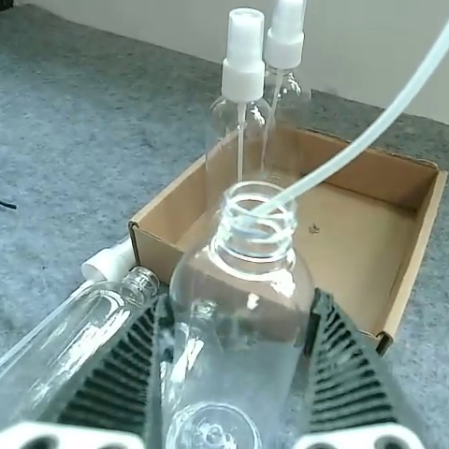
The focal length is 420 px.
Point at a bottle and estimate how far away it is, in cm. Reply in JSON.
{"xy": [240, 287], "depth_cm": 11.0}
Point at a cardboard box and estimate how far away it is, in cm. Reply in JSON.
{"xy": [366, 222], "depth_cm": 31.1}
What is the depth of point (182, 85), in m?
0.470
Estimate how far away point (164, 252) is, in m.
0.237
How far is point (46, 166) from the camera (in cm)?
34.7
